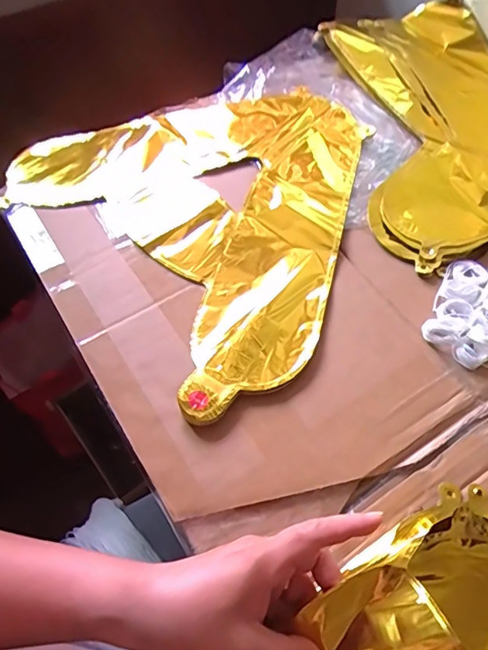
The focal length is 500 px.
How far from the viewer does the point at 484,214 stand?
0.495m

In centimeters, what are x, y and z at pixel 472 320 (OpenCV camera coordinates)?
(19.6, -0.3, 42.2)

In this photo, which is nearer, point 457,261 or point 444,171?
point 457,261

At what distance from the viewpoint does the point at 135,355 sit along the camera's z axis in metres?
0.436

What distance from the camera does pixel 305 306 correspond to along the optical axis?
43.7cm

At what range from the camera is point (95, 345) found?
44.9 centimetres

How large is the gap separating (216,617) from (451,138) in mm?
528

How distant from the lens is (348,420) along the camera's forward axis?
0.388 metres

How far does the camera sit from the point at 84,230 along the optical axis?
533 millimetres

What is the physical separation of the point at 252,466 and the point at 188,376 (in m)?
0.088

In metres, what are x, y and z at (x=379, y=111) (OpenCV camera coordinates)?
(0.163, -0.254, 0.611)

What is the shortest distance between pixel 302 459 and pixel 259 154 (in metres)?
0.354

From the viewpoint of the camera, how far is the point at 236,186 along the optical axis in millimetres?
559

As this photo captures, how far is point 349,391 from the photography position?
0.398m

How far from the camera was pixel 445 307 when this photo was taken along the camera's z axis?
433mm

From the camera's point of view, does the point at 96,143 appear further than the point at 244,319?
Yes

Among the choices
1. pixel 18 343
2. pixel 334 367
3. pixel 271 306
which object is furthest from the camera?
pixel 18 343

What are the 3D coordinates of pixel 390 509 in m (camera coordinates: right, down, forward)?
(0.106, 0.134, 0.351)

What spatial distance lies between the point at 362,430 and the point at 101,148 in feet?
1.446

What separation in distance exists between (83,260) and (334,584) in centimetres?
37.0

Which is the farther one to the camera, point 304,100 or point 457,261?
point 304,100

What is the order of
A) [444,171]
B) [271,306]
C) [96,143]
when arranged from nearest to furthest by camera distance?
[271,306] < [444,171] < [96,143]

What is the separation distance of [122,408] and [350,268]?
9.51 inches
